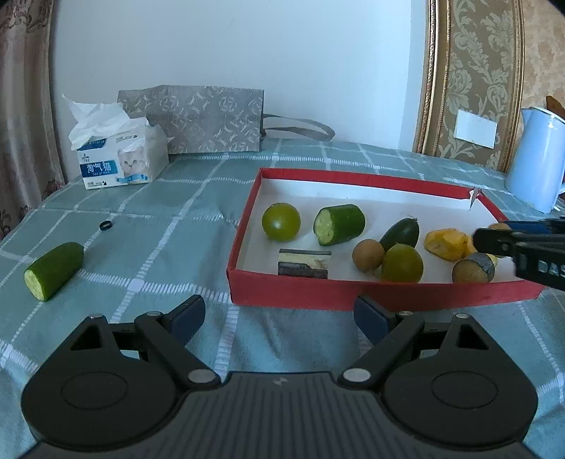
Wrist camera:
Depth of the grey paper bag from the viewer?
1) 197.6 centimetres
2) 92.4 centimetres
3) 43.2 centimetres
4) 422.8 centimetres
3
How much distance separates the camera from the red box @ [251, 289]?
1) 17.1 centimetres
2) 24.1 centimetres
1
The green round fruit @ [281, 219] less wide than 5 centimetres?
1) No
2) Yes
2
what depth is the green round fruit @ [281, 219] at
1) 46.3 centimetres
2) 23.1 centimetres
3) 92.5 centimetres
2
